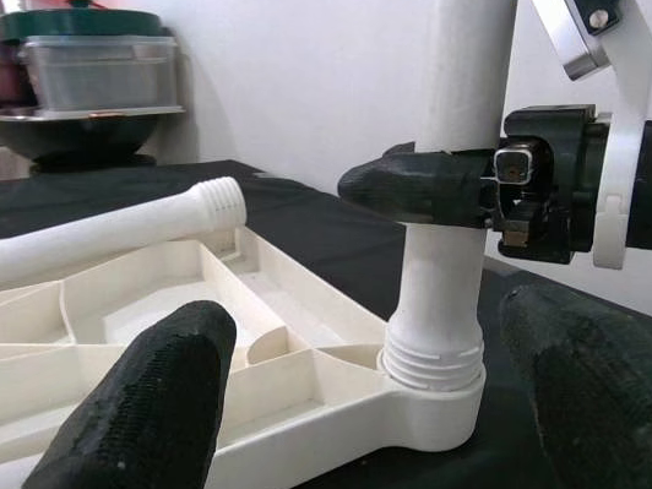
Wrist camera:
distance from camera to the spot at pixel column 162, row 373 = 73mm
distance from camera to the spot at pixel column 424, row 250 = 248mm
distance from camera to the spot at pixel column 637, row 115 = 173mm
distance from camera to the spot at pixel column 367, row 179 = 232mm
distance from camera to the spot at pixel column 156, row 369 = 73mm
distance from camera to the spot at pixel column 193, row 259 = 494mm
